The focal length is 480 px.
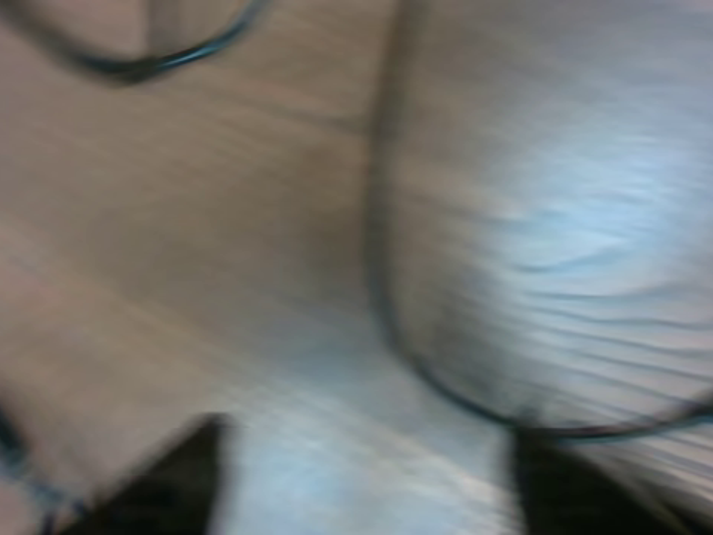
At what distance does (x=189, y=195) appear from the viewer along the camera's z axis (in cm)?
22.9

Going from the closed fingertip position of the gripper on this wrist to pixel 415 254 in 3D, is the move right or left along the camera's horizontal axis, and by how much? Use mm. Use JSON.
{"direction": "right", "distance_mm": 24}

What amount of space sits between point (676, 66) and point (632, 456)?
0.166 meters

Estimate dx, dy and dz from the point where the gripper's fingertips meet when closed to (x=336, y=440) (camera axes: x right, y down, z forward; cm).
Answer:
(-1.2, 5.2, 14.3)

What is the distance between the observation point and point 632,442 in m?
0.210

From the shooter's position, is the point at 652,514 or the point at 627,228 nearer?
the point at 652,514

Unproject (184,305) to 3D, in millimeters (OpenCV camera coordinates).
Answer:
(-85, 19, 241)

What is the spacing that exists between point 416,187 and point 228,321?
0.112 meters

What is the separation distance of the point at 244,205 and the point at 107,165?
0.072 m

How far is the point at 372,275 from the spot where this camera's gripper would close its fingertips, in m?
0.127

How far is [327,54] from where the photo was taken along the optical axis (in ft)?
0.671

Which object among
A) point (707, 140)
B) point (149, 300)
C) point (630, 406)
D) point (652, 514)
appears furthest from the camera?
point (149, 300)

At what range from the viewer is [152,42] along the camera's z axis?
0.218 metres

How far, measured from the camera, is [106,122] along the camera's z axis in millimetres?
230

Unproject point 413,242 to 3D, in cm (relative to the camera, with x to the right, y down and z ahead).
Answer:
(2.5, -1.1, 21.2)

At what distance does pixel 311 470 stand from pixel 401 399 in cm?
6.3

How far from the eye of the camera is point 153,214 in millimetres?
235

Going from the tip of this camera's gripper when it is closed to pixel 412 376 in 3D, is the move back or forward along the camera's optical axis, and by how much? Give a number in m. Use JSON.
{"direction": "forward", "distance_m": 0.129}

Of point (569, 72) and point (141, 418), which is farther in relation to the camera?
point (141, 418)

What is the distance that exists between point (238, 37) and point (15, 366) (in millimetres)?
214

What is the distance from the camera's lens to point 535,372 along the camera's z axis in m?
0.213

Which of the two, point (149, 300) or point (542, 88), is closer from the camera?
point (542, 88)

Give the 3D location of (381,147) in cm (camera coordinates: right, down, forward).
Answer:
(1.1, -5.1, 20.7)

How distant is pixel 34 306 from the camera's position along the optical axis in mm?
259

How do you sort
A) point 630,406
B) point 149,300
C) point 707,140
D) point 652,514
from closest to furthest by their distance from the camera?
1. point 652,514
2. point 707,140
3. point 630,406
4. point 149,300

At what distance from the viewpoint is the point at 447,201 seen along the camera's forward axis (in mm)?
206

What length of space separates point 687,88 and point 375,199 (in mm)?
129
